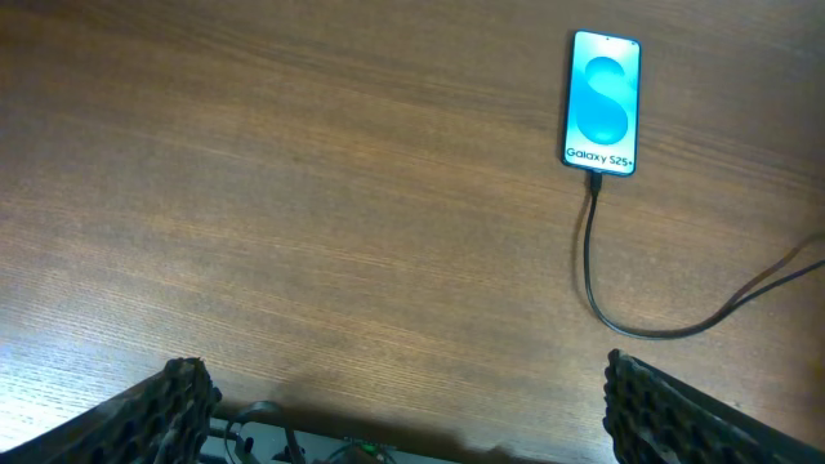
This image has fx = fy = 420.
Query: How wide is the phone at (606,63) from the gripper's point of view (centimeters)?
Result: 7.2 centimeters
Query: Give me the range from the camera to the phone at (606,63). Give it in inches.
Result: 17.3 inches
